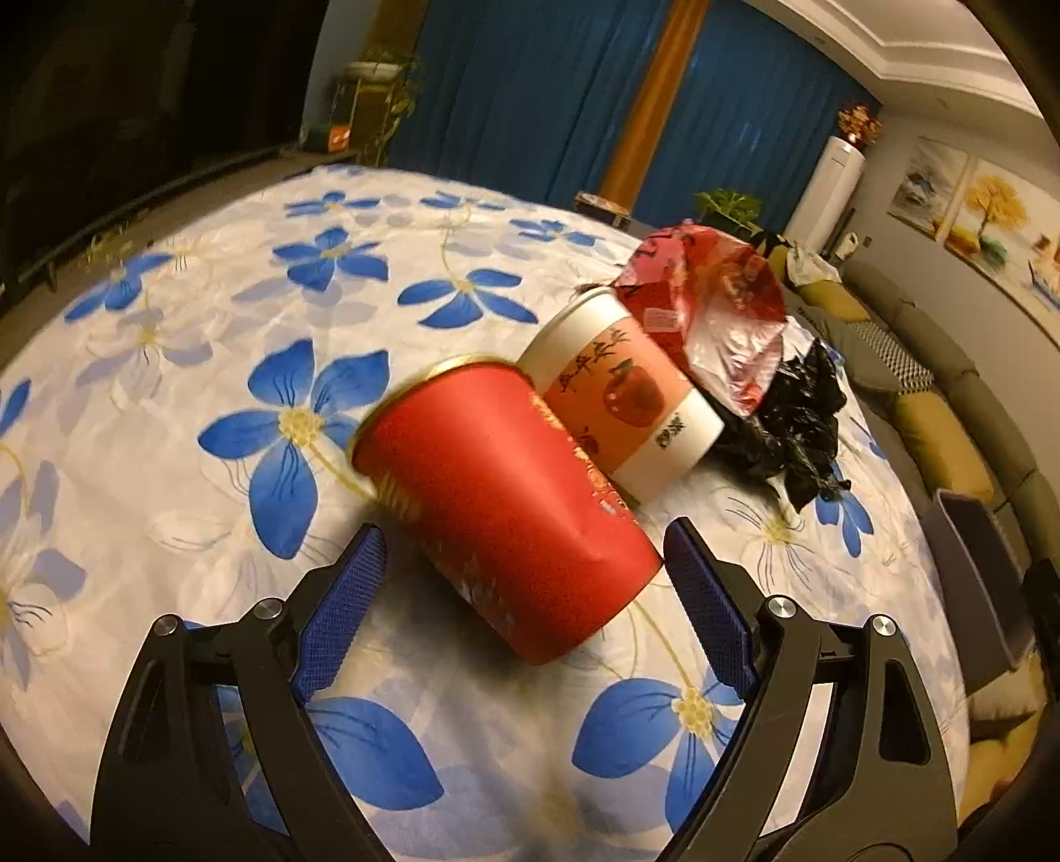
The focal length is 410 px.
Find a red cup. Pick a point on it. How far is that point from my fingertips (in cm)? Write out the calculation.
Where the fingertips would meet: pixel (524, 527), depth ≈ 13.1 cm
Red cup: pixel (465, 453), depth ≈ 10.0 cm
Forward = object depth - fingertip depth = 10.0 - 13.1 = -3.1 cm
Right of the fingertips ≈ -1.5 cm
Down from the fingertips ≈ -2.7 cm
Total distance = sqrt(forward^2 + right^2 + down^2) = sqrt((-3.1)^2 + (-1.5)^2 + (-2.7)^2) = 4.4 cm
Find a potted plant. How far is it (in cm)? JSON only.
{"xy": [727, 211], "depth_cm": 111.1}
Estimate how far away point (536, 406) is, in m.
0.119
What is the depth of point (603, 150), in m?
2.465
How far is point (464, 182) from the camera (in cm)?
275.3
